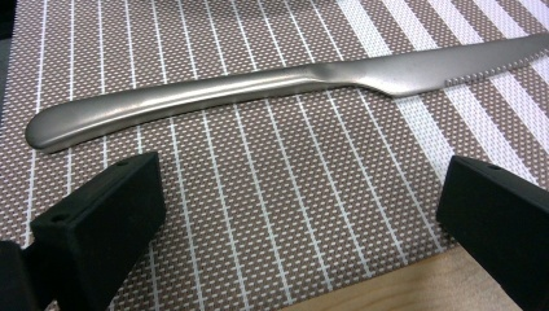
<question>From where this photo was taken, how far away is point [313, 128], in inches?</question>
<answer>4.3 in</answer>
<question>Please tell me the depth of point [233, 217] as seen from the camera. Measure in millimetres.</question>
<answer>94 mm</answer>
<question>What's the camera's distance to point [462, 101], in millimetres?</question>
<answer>115 mm</answer>
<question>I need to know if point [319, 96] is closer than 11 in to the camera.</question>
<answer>yes</answer>
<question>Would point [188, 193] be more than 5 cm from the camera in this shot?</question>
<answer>yes</answer>
